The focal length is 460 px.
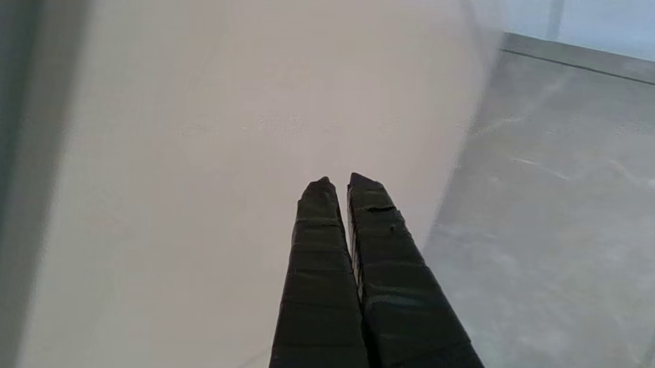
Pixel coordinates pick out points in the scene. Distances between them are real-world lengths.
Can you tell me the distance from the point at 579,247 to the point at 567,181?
0.108m

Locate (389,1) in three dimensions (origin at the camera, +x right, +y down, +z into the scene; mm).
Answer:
(43, -128, 335)

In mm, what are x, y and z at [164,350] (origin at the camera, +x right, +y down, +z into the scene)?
(-96, 98, 258)

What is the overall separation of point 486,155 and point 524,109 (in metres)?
0.092

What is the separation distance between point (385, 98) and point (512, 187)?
47.5 centimetres

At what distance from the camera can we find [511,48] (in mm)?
773

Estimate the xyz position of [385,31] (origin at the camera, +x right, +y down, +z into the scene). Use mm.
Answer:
(42, -111, 347)

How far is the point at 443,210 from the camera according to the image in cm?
81.9

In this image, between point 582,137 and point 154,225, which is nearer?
point 154,225

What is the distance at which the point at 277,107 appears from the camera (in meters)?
0.266

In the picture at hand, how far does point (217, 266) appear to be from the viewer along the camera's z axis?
271 millimetres

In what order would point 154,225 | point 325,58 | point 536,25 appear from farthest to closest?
point 536,25
point 325,58
point 154,225

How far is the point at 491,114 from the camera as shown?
0.787 metres

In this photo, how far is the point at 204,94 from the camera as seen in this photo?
210mm

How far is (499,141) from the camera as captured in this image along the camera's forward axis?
2.569 ft

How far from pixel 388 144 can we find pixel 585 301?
52.8 cm

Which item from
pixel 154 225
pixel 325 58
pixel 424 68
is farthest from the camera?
pixel 424 68

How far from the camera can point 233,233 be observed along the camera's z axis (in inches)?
10.74

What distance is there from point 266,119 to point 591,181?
0.653 metres

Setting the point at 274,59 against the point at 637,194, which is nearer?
the point at 274,59

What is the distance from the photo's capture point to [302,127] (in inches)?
11.72

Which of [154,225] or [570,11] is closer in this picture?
[154,225]

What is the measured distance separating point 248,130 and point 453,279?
0.655 metres
